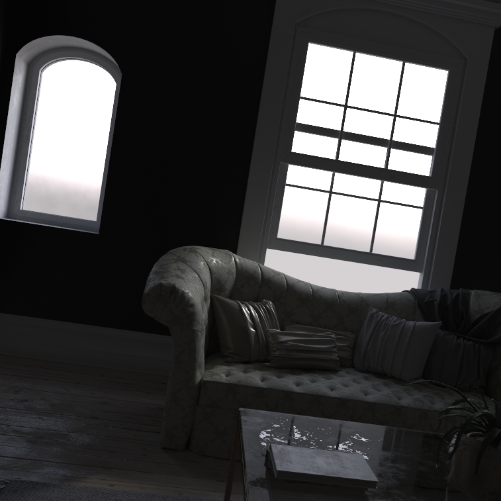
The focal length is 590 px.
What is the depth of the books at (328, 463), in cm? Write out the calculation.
Edge pixels: (265, 463), (375, 475)
Real span: about 34.2 cm
Span in pixels = sqrt((375 - 265)^2 + (475 - 463)^2) = 111 px
Distance from the camera = focal length * real span / span in pixels = 590 * 34.2 / 111 = 181.8 cm
